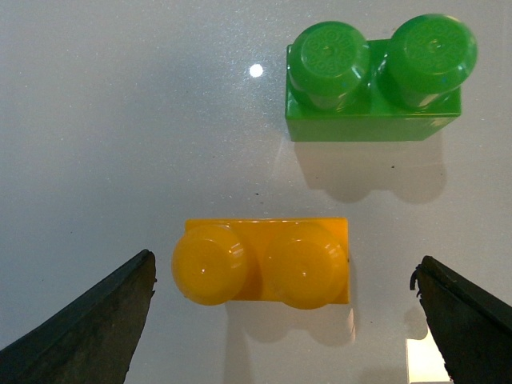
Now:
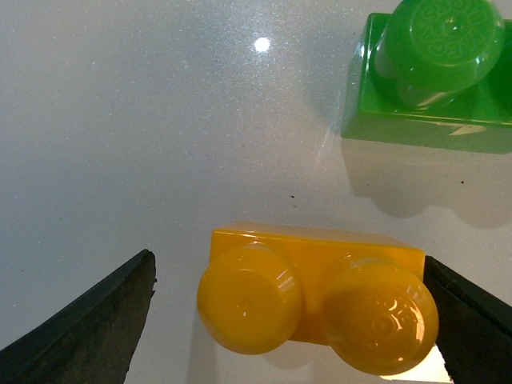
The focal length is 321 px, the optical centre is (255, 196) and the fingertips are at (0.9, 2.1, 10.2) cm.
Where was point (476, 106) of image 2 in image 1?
[372, 104]
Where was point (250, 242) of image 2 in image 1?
[213, 224]
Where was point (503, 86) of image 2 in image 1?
[387, 86]
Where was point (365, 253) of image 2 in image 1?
[302, 225]
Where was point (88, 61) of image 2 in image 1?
[86, 103]
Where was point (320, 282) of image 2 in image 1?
[267, 249]
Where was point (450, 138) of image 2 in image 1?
[368, 132]
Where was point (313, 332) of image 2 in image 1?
[264, 289]
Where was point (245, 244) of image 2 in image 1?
[206, 225]
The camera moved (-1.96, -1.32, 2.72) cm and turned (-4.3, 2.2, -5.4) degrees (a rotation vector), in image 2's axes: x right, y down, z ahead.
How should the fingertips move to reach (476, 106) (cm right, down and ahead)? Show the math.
In image 1: (372, 104)
Lens distortion: small
Corrected for the turn = (372, 104) rotated by (4.3, -2.2, 5.4) degrees = (370, 90)
Parallax in x = 370 - 476 = -106 px
Pixels from centre = 370 - 255 = 115 px
Depth = (focal length × move right - pixels from centre × move ahead) / parallax = (321 × (-1.96) - 115 × 2.72) / (-106) = (-629.16 - 312.8) / (-106) = -941.96 / (-106) = 8.9 cm
Right of the camera = (x - centre x) × depth / focal length = (476 - 255) × 8.9 / 321 = 6.1 cm
Down from the camera = (y - centre y) × depth / focal length = (106 - 196) × 8.9 / 321 = -2.5 cm
Offset = (right, down, depth) - fingertips = (6.1, -2.5, 8.9) - (0.9, 2.1, 10.2) = (5.2, -4.6, -1.3) cm
Is that point where the fingertips would close? no
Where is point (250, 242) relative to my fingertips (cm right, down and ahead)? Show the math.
In image 1: (213, 224)
Lens distortion: small
Corrected for the turn = (213, 224) rotated by (4.3, -2.2, 5.4) degrees = (199, 195)
Parallax in x = 199 - 250 = -51 px
Pixels from centre = 199 - 255 = -56 px
Depth = (focal length × move right - pixels from centre × move ahead) / parallax = (321 × (-1.96) - (-56) × 2.72) / (-51) = (-629.16 - (-152.32)) / (-51) = -476.84 / (-51) = 9.3 cm
Right of the camera = (x - centre x) × depth / focal length = (250 - 255) × 9.3 / 321 = -0.1 cm
Down from the camera = (y - centre y) × depth / focal length = (242 - 196) × 9.3 / 321 = 1.3 cm
Offset = (right, down, depth) - fingertips = (-0.1, 1.3, 9.3) - (0.9, 2.1, 10.2) = (-1.0, -0.8, -0.9) cm
Is that point where the fingertips would close? maybe
